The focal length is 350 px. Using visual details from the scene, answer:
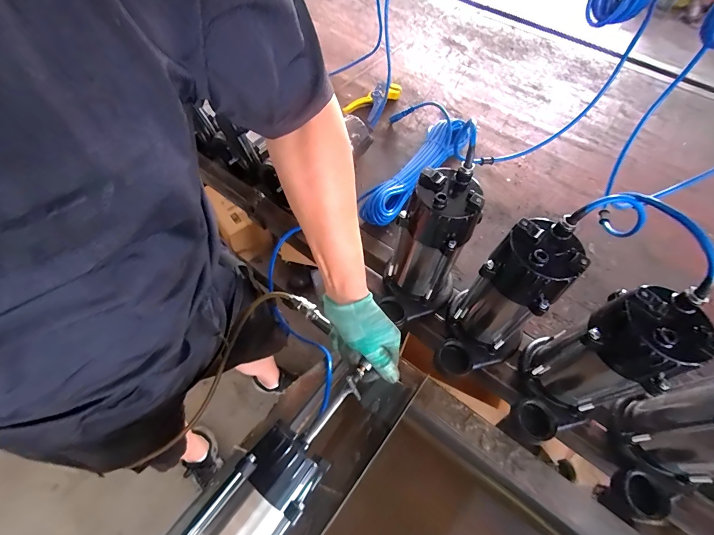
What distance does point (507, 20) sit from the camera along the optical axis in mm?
1108

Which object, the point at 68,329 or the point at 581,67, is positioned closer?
the point at 68,329

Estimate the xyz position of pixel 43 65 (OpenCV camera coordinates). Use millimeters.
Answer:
(-140, -91, 154)

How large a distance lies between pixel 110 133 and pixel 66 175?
32 millimetres

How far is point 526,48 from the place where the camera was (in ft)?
3.42

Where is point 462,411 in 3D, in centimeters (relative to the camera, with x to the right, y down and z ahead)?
(15.4, 21.2, 50.6)

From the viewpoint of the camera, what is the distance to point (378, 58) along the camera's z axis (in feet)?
3.28

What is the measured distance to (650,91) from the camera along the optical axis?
100.6cm

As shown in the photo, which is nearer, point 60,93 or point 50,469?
point 60,93

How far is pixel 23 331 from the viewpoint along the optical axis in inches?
9.30

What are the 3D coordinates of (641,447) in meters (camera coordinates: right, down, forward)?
(0.373, 0.237, 0.452)

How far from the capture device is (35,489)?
1.07m

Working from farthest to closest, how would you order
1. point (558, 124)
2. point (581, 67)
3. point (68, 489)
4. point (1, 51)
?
point (68, 489)
point (581, 67)
point (558, 124)
point (1, 51)

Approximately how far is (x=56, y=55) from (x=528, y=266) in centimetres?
40.6

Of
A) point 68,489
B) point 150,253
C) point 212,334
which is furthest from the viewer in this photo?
point 68,489

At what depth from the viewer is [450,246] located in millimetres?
436

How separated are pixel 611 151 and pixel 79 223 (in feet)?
3.30

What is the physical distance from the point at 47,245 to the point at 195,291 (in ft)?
0.56

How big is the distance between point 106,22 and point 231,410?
125.5 cm

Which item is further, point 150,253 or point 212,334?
point 212,334

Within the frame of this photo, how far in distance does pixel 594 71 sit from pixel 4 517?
2.13m

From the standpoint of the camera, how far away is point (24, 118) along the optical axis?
155mm

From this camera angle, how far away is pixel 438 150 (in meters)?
0.77
